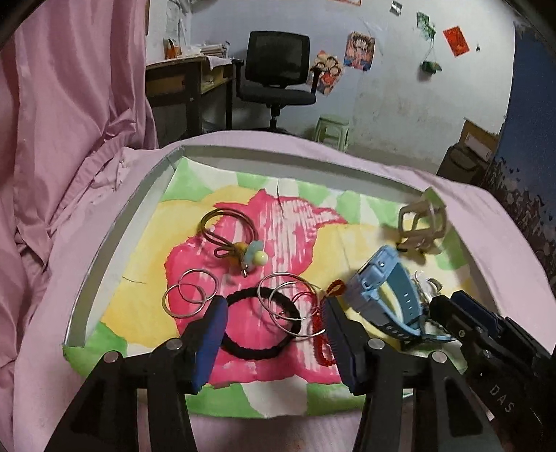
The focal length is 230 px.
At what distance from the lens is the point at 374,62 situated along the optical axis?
1.463 m

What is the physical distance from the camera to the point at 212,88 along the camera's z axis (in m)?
0.862

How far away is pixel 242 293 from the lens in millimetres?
150

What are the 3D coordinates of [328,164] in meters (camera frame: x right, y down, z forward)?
(0.063, -0.078, 0.274)

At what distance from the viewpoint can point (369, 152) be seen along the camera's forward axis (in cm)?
206.8

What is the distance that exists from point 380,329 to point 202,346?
0.398 ft

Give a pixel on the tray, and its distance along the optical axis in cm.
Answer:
(133, 223), 15.8 cm

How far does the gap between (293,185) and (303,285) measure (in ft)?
0.448

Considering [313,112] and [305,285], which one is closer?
[305,285]

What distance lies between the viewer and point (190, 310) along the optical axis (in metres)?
0.132

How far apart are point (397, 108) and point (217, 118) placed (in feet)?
5.505

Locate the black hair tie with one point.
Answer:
(257,351)

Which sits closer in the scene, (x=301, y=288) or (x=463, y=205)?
(x=301, y=288)

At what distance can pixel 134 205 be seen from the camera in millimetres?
163

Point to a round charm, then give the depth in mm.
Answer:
(259, 258), 159 mm

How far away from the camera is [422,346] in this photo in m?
0.130

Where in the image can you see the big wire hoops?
(290, 304)

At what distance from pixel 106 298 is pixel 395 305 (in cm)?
22.0

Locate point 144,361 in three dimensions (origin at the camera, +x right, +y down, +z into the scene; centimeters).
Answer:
(-5.0, 4.9, 6.1)

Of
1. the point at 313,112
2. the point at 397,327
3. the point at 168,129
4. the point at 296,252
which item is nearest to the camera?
the point at 397,327

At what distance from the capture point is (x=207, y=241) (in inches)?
7.08
